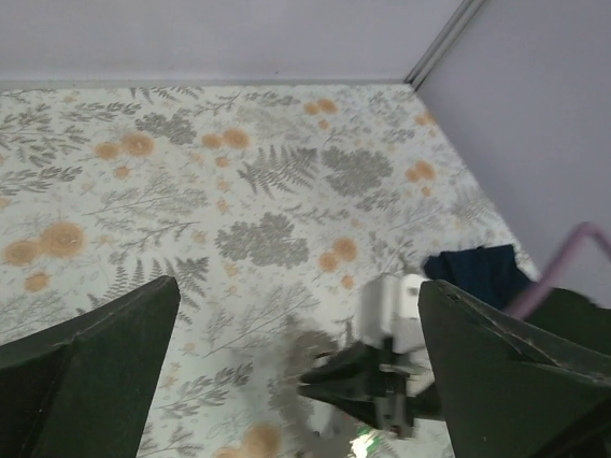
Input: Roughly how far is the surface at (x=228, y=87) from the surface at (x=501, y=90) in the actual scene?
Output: The surface at (x=501, y=90) lies at a distance from the surface at (x=228, y=87) of about 52.3 centimeters.
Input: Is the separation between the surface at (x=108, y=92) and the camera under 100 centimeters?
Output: yes
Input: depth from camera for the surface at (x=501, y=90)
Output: The distance between the lens and the surface at (x=501, y=90) is 81.0 centimeters.
